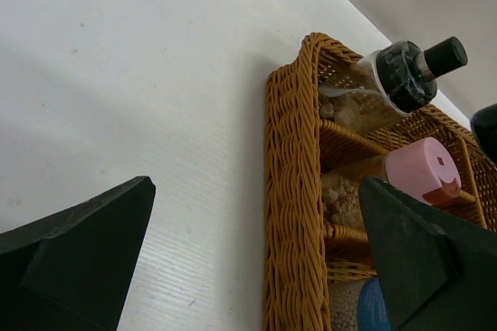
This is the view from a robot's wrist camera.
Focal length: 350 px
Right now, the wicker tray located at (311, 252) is 9.3 cm from the gripper tips.
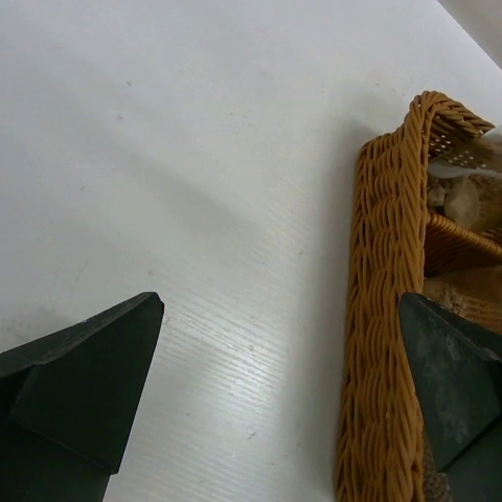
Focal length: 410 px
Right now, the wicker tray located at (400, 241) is 11.3 cm from the gripper tips.
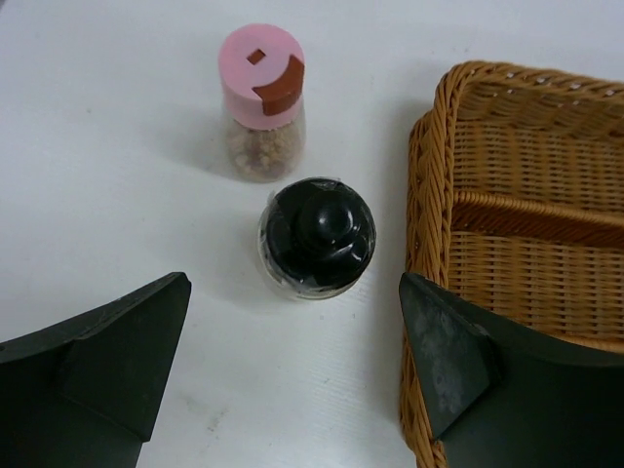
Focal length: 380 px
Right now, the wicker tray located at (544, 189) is 27.0 cm from the gripper tips.
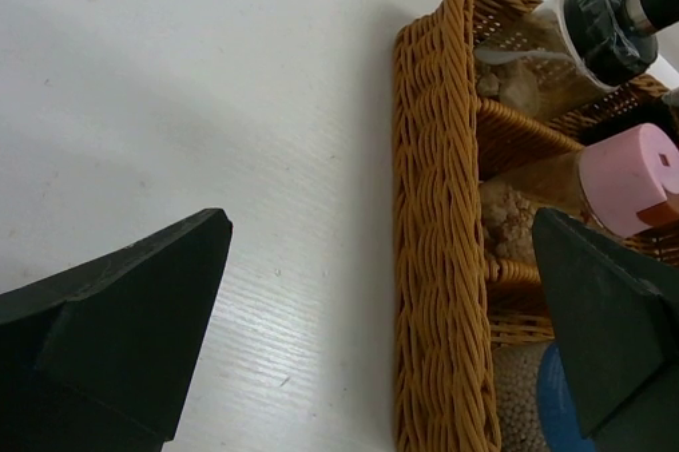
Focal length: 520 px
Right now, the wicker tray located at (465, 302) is 8.1 cm from the gripper tips.
